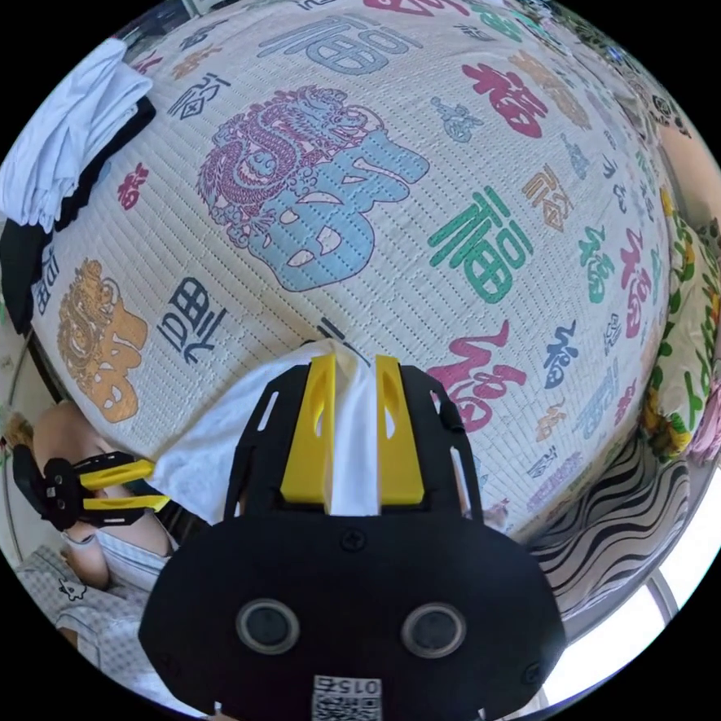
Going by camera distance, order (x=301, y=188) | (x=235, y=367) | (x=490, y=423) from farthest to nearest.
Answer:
(x=490, y=423)
(x=235, y=367)
(x=301, y=188)

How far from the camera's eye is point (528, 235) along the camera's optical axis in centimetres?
22.2

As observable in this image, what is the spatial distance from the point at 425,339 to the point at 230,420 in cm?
25.2

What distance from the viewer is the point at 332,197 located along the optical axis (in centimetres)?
19.3

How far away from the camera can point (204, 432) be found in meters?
0.25

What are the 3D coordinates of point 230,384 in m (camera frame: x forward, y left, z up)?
(0.241, 0.151, -0.028)

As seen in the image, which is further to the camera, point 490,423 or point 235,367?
point 490,423

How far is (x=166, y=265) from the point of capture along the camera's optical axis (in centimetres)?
18.9

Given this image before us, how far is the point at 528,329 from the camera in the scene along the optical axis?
26.0 centimetres

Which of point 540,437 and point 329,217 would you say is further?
point 540,437

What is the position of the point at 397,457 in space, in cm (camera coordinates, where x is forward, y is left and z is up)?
(6.9, -1.2, -3.1)

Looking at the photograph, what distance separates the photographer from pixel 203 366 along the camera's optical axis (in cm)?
23.0

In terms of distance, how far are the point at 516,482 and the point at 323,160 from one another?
2.016 feet

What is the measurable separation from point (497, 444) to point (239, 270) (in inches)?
16.91

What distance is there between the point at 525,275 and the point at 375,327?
210mm

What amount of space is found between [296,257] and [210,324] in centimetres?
11.9

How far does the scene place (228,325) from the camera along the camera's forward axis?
8.67 inches

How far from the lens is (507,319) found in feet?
0.83

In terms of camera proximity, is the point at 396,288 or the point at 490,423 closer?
the point at 396,288

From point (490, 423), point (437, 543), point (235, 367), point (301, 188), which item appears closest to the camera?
point (437, 543)

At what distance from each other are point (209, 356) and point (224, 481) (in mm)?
194

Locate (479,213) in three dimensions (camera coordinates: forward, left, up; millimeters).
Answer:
(211, -137, 169)

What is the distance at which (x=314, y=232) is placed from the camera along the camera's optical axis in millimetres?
202
